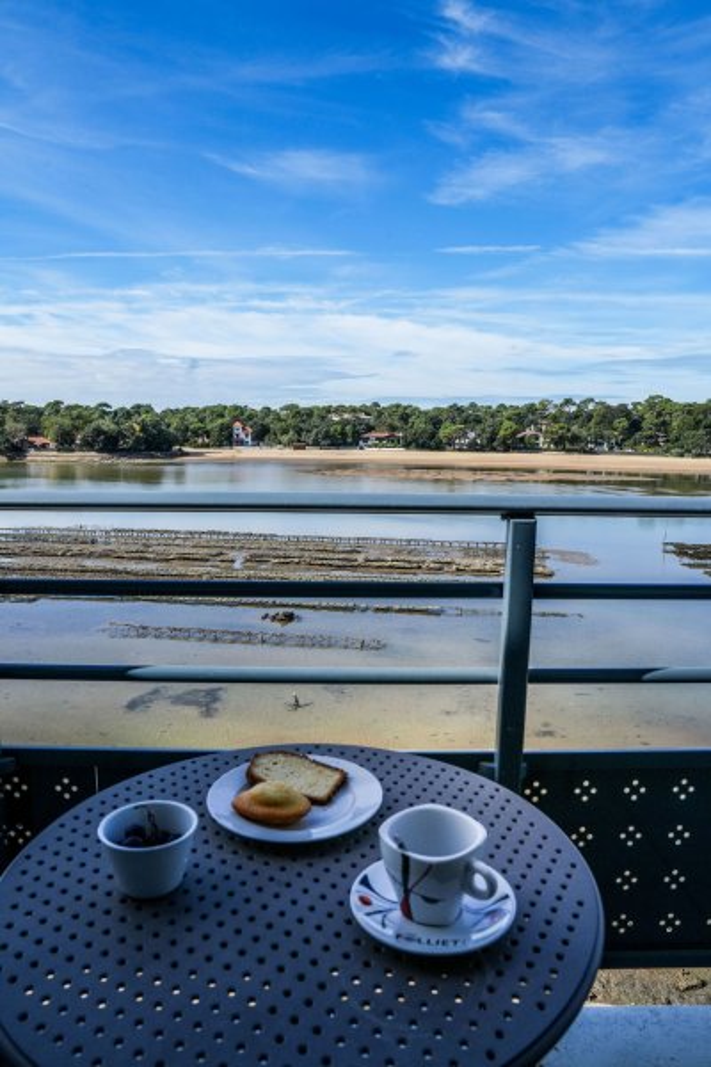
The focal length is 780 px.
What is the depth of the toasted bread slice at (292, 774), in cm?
108.3
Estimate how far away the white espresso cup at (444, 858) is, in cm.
78.5
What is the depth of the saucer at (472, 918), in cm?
79.4
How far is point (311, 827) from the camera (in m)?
1.008
